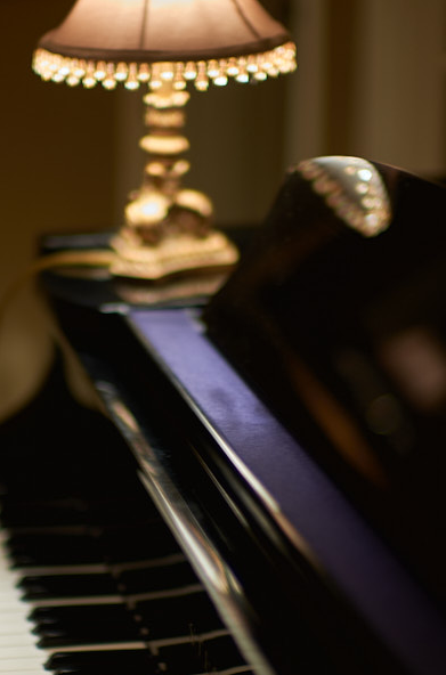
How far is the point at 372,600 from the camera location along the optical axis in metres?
0.86

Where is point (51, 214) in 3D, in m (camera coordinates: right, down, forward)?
(-0.37, -0.27, 2.33)

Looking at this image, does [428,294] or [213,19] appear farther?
[213,19]

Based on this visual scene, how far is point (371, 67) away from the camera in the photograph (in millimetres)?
2750

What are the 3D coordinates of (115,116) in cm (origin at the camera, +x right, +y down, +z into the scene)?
(-24, -49, 240)

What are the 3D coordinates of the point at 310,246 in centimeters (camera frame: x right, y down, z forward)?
(10, -10, 123)

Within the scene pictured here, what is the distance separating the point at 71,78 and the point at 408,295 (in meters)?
0.61

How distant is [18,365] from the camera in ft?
7.76

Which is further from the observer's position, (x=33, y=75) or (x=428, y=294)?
(x=33, y=75)

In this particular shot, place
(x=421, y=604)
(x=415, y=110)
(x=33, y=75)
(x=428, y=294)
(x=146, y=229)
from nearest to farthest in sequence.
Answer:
(x=421, y=604)
(x=428, y=294)
(x=146, y=229)
(x=33, y=75)
(x=415, y=110)

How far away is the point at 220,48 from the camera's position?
1.40 m

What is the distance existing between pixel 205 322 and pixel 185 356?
0.23ft

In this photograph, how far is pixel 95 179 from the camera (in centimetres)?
240

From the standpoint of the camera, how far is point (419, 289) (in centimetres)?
104

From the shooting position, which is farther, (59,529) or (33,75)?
(33,75)

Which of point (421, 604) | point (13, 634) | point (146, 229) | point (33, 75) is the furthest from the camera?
point (33, 75)

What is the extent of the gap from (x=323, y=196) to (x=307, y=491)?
42 centimetres

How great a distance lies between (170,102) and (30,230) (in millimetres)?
851

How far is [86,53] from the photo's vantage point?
1384mm

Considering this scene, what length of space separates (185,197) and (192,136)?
1.18 meters

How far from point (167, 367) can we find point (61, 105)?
1173mm

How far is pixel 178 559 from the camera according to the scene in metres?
1.18

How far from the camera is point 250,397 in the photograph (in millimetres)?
1197
